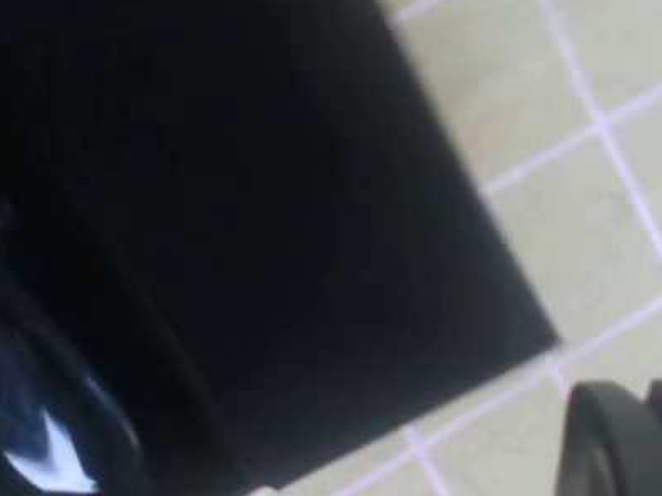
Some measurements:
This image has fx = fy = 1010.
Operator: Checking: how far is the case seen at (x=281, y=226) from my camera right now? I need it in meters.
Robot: 0.193 meters.
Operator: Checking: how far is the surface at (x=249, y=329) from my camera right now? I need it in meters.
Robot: 0.196 meters.
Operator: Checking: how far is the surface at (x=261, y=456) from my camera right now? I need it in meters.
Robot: 0.196 meters.
